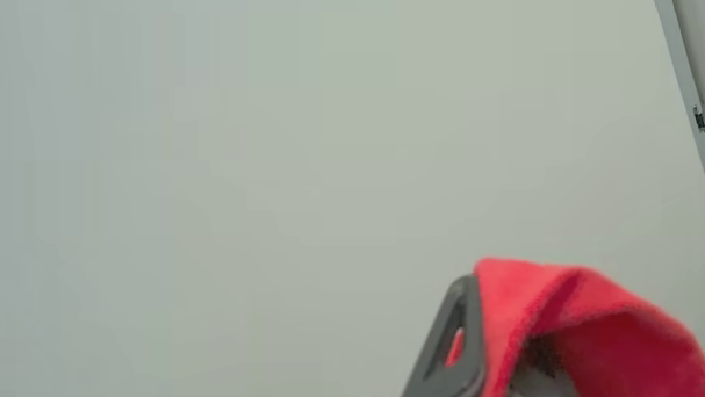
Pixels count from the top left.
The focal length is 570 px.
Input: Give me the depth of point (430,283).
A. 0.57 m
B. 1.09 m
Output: A
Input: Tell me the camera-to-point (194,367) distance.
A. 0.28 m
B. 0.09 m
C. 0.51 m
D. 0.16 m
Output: C
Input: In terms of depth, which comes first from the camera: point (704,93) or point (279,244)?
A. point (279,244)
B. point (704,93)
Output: A
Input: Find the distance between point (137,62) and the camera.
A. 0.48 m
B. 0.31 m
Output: A
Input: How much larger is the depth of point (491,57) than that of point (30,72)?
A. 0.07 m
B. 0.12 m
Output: B
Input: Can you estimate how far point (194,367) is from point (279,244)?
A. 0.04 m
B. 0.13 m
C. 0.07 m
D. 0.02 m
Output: B
